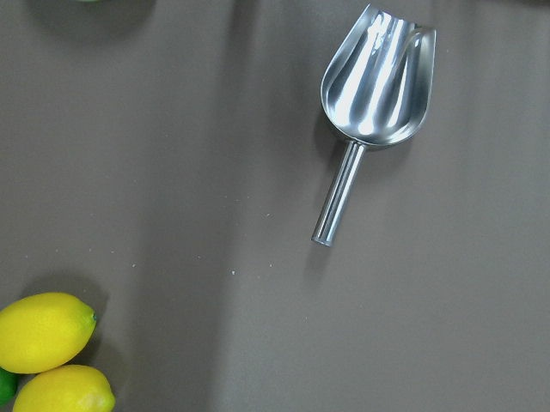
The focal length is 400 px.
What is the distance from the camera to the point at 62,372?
34.5 cm

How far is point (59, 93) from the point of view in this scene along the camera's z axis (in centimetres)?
39.5

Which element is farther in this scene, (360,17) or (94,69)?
(94,69)

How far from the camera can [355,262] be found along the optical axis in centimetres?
38.5

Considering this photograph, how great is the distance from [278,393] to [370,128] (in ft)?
0.870

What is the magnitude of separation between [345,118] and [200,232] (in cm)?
17.5

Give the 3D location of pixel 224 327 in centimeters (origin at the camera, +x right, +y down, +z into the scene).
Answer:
(-5.0, 11.9, 38.5)

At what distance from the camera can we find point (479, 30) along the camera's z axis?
390mm

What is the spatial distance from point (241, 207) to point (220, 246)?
4.4 centimetres

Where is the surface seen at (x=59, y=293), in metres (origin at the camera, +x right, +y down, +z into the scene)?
(-0.198, 0.081, 0.364)

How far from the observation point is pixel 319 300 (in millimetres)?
385

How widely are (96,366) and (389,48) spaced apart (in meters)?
0.412

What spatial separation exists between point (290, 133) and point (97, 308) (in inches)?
10.01

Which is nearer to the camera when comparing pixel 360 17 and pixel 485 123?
pixel 360 17

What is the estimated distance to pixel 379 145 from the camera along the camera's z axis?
1.116 feet

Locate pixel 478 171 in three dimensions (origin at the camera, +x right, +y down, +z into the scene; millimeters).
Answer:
(196, -33, 386)

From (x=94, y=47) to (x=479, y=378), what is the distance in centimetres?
49.6

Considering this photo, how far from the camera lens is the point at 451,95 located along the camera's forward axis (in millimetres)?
389

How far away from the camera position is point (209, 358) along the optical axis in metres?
0.384

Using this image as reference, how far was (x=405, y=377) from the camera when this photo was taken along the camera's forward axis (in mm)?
381
